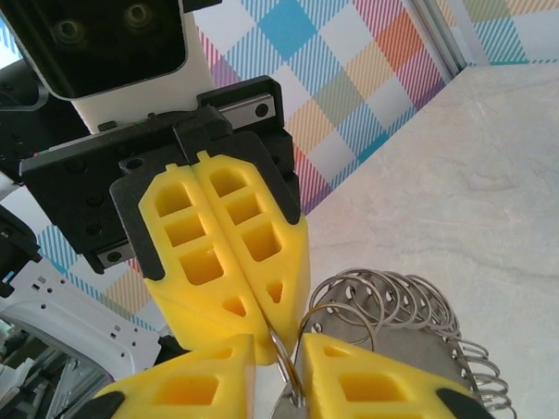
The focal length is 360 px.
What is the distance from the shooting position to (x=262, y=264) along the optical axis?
10.4 cm

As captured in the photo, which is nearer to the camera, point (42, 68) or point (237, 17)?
point (42, 68)

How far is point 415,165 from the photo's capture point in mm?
643

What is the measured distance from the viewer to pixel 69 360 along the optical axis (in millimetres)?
1088

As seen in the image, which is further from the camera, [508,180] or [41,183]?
[508,180]

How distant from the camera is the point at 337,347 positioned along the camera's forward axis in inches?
3.19

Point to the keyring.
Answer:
(401, 301)

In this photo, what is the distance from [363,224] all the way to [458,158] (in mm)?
182

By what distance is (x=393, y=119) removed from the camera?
2.711 feet

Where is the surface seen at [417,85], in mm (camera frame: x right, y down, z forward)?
(308, -276, 816)

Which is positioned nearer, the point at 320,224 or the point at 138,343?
the point at 138,343

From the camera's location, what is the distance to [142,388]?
0.212 feet

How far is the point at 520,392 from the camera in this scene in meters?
0.317

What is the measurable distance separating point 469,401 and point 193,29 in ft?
0.407

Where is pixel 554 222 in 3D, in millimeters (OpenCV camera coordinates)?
(305, 14, 405)

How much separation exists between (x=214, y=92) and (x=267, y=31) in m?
0.615

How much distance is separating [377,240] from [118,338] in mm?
392

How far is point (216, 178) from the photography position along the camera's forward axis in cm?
11.8
